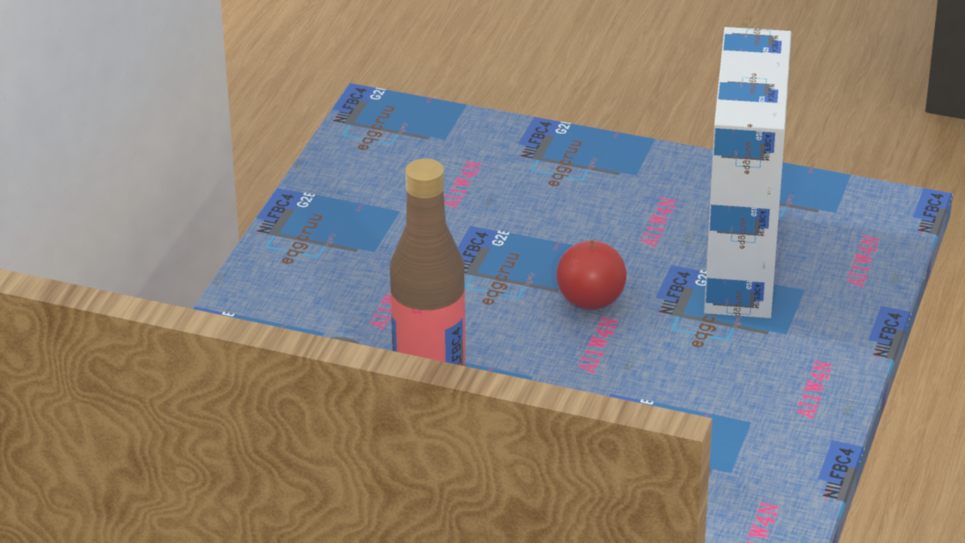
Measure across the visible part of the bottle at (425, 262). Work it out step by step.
Physical size ≈ 5.8 cm
Opposite edges: (389, 263), (463, 262)
Size in pixels = √((463 − 389)² + (263 − 262)²) = 74 px
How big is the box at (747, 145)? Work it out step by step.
Physical size ≈ 24.8 cm
Opposite edges: (736, 315), (756, 29)
Size in pixels = √((756 − 736)² + (315 − 29)²) = 287 px
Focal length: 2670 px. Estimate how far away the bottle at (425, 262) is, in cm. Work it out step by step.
Depth = focal length × physical size ÷ size in pixels = 2670 × 5.8 ÷ 74 = 209.3 cm
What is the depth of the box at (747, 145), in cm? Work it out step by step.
Depth = focal length × physical size ÷ size in pixels = 2670 × 24.8 ÷ 287 = 230.7 cm
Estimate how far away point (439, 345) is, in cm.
215.9
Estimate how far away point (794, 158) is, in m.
4.129
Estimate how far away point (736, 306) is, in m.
2.307
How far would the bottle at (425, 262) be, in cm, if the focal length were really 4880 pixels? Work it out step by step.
Depth = focal length × physical size ÷ size in pixels = 4880 × 5.8 ÷ 74 = 382.5 cm
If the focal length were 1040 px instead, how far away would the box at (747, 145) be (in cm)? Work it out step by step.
Depth = focal length × physical size ÷ size in pixels = 1040 × 24.8 ÷ 287 = 89.9 cm
